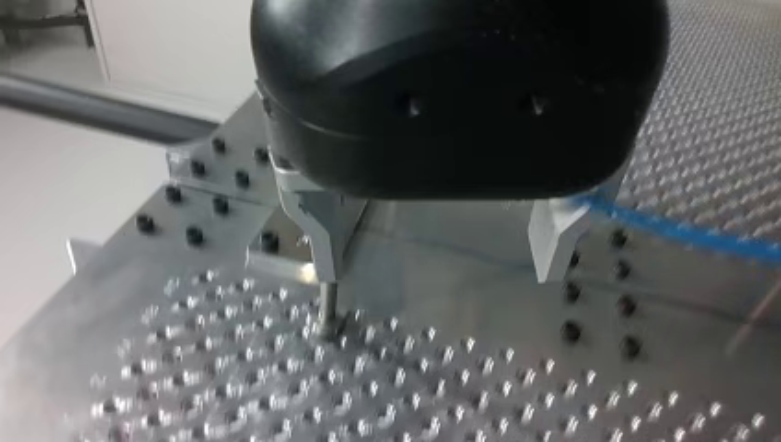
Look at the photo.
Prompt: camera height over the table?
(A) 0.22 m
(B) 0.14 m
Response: A

